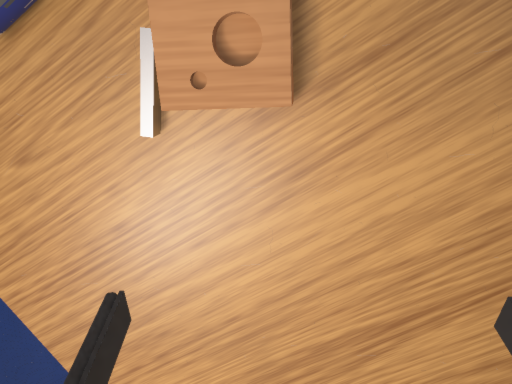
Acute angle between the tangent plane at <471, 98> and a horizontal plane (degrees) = 0°
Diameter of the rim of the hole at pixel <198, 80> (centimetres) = 1.3 cm
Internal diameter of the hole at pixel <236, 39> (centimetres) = 3.6 cm
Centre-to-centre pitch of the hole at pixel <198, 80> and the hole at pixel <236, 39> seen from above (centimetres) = 4.1 cm
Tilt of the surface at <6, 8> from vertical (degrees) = 17°
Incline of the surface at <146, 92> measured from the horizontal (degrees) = 0°
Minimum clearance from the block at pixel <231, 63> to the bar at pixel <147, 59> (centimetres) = 0.4 cm
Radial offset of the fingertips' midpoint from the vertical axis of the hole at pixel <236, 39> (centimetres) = 9.5 cm
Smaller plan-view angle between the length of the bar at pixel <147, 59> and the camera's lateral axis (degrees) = 84°
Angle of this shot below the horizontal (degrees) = 69°
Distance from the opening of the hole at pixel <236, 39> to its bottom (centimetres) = 1.2 cm
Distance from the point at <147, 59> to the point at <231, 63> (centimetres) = 6.9 cm
